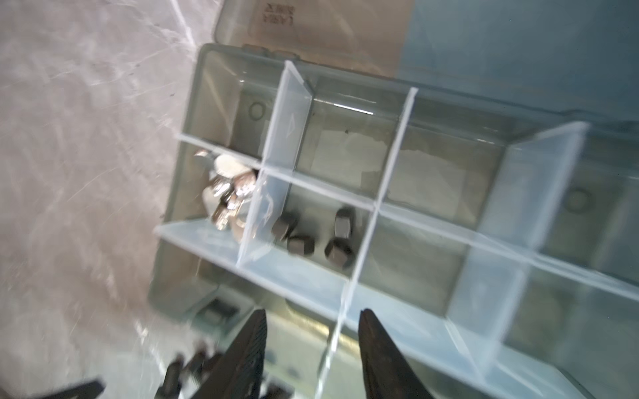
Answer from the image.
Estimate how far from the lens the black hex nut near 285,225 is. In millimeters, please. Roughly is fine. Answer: about 175 millimeters
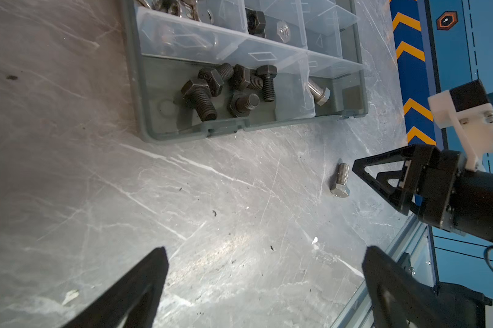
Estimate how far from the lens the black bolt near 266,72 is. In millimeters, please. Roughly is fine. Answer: about 216 millimeters
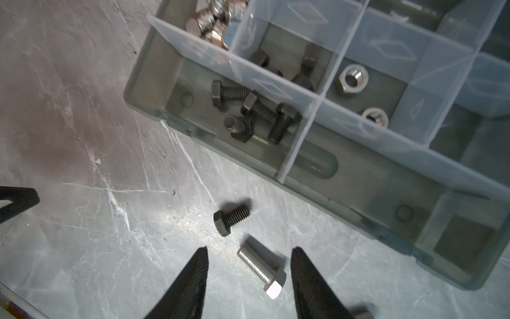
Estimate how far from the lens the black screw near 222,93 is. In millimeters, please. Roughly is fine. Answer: about 170 millimeters
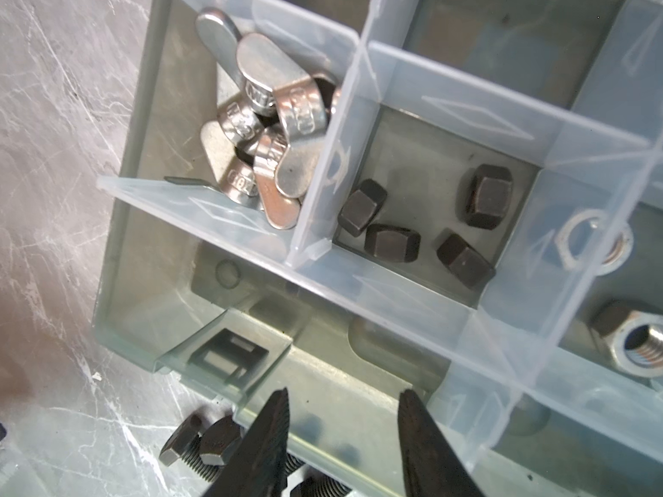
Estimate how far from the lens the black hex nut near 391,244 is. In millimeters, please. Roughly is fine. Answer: about 115 millimeters
